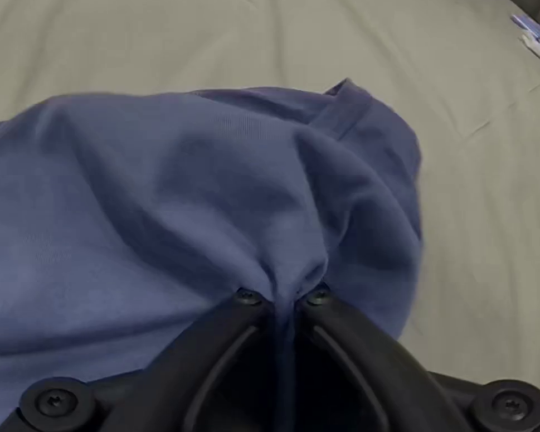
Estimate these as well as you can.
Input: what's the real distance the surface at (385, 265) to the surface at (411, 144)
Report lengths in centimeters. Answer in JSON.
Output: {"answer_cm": 7.1}
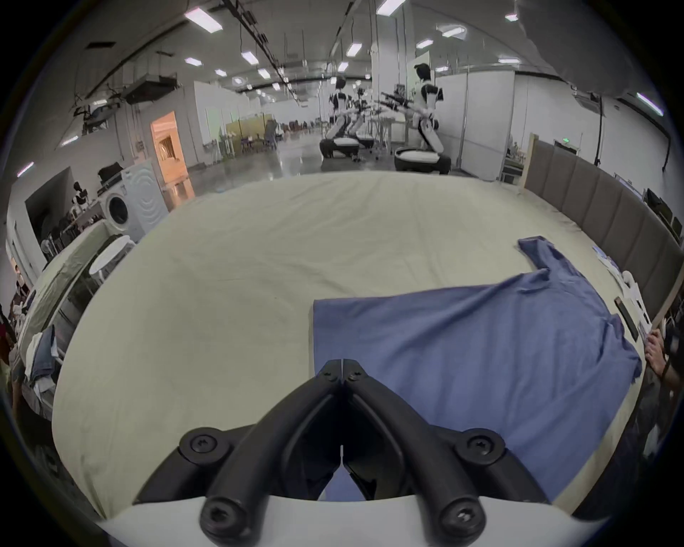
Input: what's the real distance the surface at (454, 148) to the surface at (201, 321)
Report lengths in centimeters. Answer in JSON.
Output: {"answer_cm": 407.6}
